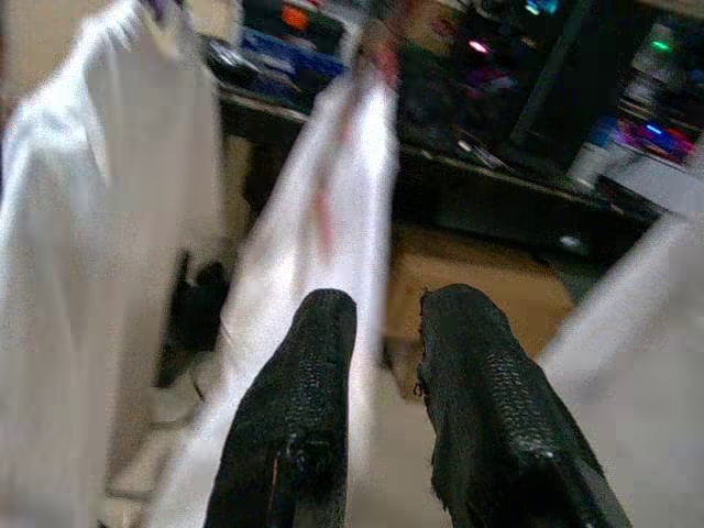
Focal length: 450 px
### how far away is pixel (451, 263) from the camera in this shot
I'd say 107.7 centimeters.

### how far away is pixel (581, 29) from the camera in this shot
I'd say 95.5 centimeters.

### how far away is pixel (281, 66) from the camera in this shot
I'd say 98.7 centimeters.

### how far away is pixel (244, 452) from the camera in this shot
I'd say 6.0 centimeters.

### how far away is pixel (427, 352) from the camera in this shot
I'd say 9.4 centimeters.

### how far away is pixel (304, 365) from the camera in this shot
I'd say 6.8 centimeters.

